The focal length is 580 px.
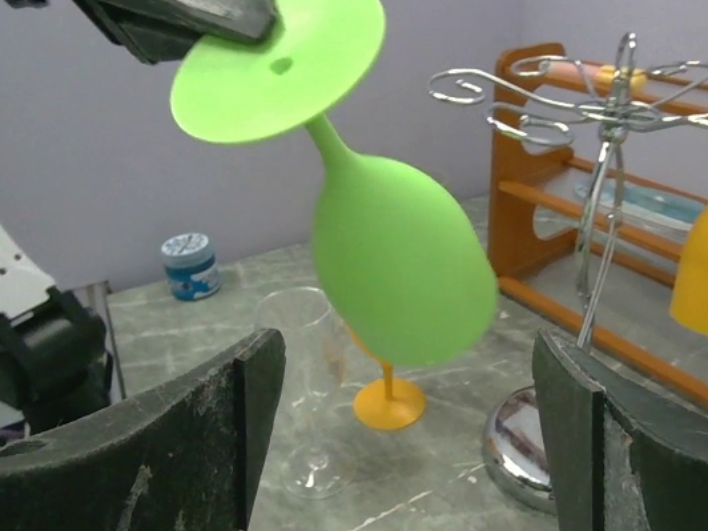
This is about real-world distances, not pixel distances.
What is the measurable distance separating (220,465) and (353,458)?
1.502 ft

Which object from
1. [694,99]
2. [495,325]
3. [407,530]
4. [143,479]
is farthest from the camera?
[495,325]

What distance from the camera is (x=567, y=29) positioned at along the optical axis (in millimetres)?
856

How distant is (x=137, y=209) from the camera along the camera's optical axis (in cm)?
82.9

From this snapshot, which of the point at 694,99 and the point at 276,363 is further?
the point at 694,99

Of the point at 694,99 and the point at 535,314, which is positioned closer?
the point at 694,99

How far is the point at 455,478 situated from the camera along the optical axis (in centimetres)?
50.8

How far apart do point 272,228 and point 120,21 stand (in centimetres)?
68.4

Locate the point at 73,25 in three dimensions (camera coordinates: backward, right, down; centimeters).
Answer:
(-71.2, -32.0, -27.6)

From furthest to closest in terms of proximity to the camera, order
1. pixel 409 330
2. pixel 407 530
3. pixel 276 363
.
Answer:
pixel 407 530 → pixel 409 330 → pixel 276 363

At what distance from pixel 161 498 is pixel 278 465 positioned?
48.3 centimetres

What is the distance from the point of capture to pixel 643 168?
78.0 centimetres

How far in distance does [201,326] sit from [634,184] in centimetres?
55.7

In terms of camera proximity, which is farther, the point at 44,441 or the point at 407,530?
the point at 407,530

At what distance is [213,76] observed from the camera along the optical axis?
0.194 meters

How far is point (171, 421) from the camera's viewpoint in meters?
0.090

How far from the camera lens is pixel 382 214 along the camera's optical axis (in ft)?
0.754

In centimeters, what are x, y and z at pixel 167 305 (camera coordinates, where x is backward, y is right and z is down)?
(-79.7, -24.2, 5.3)

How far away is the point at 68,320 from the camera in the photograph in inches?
20.95

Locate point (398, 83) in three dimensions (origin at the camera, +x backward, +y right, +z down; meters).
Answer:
(-0.897, 0.071, -0.283)

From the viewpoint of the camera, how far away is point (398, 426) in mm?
566

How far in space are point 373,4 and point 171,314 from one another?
660 millimetres

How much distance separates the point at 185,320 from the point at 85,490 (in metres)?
0.719
